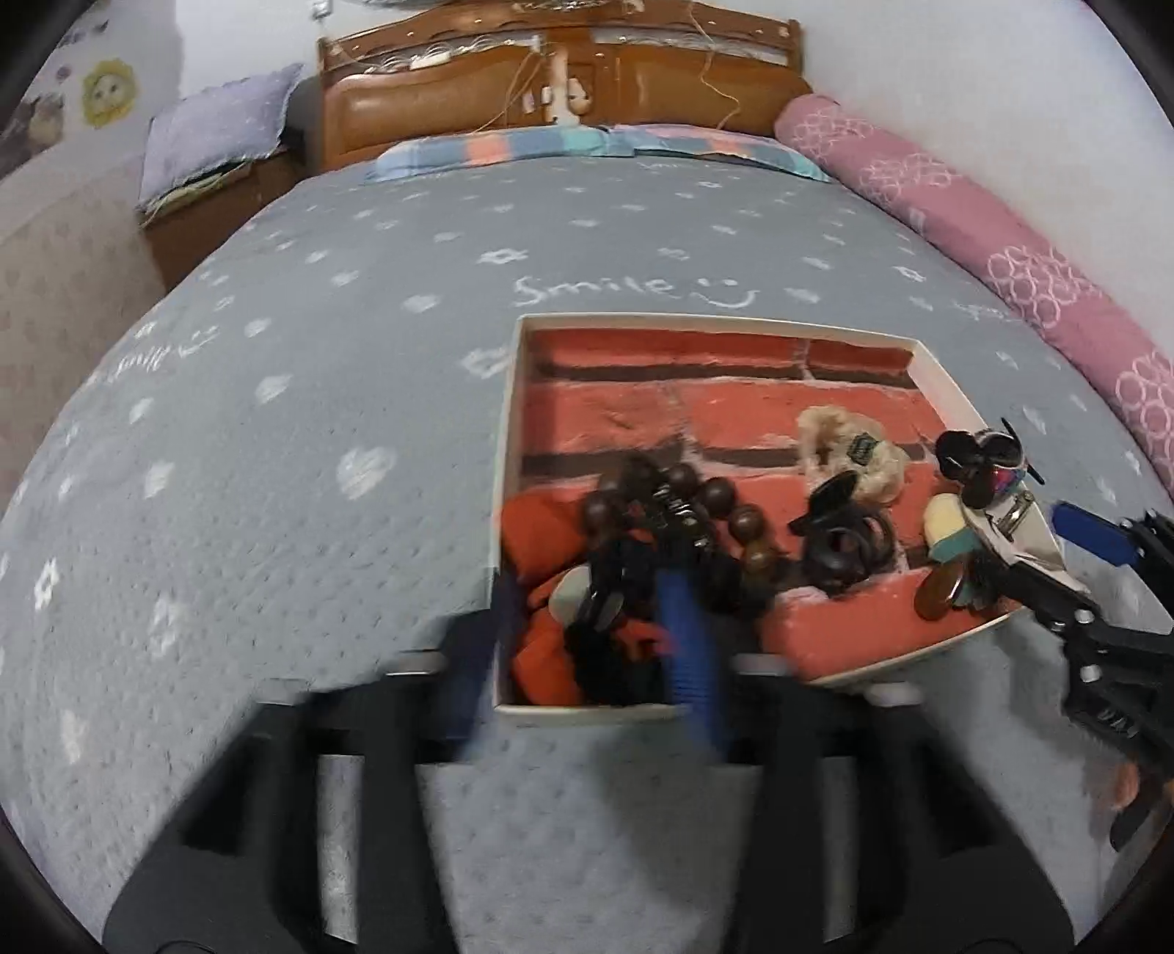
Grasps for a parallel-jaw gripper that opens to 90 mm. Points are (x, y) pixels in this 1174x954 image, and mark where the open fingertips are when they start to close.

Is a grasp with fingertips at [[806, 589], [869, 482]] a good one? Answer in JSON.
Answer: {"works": false, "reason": "blocked"}

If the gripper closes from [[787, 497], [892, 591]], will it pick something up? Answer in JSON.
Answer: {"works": true}

